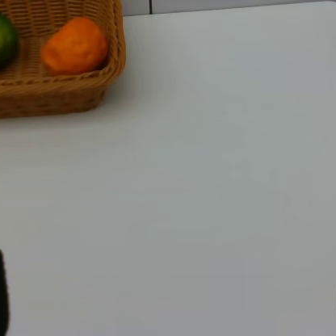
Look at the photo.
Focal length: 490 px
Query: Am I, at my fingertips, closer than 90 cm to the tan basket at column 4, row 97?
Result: Yes
